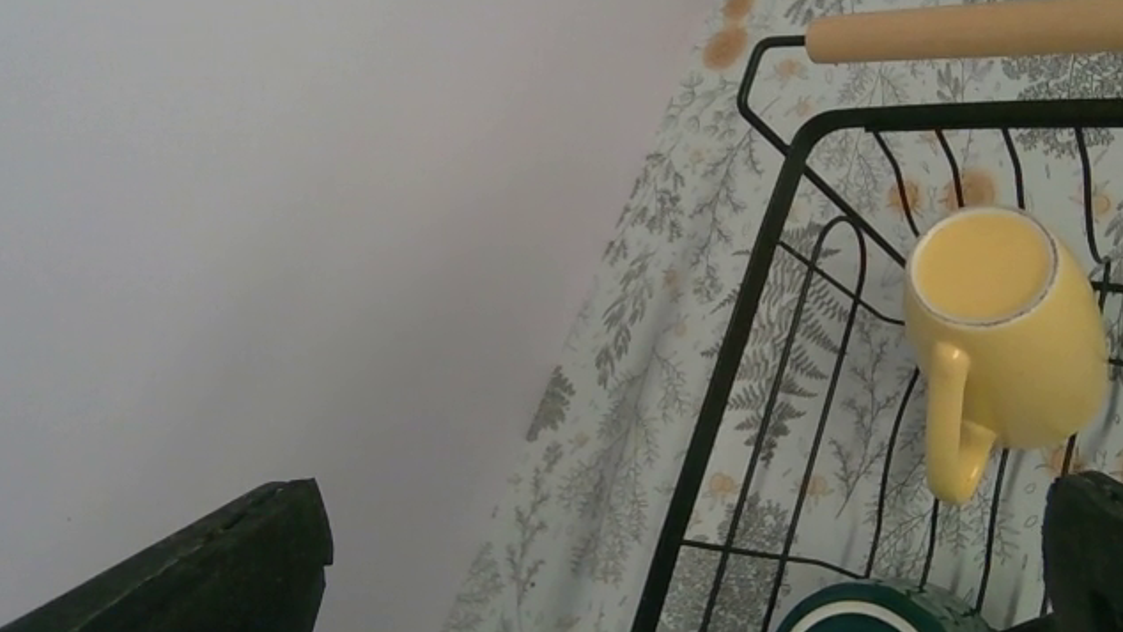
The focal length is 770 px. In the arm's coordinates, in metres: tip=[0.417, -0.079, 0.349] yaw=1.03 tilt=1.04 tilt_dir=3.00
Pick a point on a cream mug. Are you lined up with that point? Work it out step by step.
Cream mug: at (998, 298)
Where the gripper would land if it went straight down: (1101, 609)
Error right in the picture ≈ 0.008 m, after correcting for the viewing angle (in raw pixels, the point is left of the landing spot)
Error up in the picture ≈ 0.102 m
Picture right, in the arm's axes = (cos(yaw), sin(yaw)) = (cos(1.03), sin(1.03)) = (0.515, 0.857)
Picture up, in the arm's axes = (-sin(yaw), cos(yaw)) = (-0.857, 0.515)
Move = error right × picture right + error up × picture up = 0.008 × (0.515, 0.857) + 0.102 × (-0.857, 0.515) = (-0.083, 0.059) m
New position = tip + move = (0.417, -0.079) + (-0.083, 0.059) = (0.334, -0.020) m
Length of the move = √((-0.083)² + 0.059²) = 0.102 m
Lined up (within 0.02 m)? 0.102 ≥ 0.02, so no
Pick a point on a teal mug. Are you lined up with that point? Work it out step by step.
Teal mug: at (874, 625)
Where the gripper would land if it went straight down: (1101, 609)
Error right in the picture ≈ -0.064 m
Error up in the picture ≈ -0.007 m
Picture right, in the arm's axes = (cos(yaw), sin(yaw)) = (cos(1.03), sin(1.03)) = (0.515, 0.857)
Picture up, in the arm's axes = (-sin(yaw), cos(yaw)) = (-0.857, 0.515)
Move = error right × picture right + error up × picture up = -0.064 × (0.515, 0.857) + (-0.007) × (-0.857, 0.515) = (-0.027, -0.058) m
New position = tip + move = (0.417, -0.079) + (-0.027, -0.058) = (0.390, -0.137) m
Length of the move = √((-0.027)² + (-0.058)²) = 0.064 m
Lined up (within 0.02 m)? 0.064 ≥ 0.02, so no
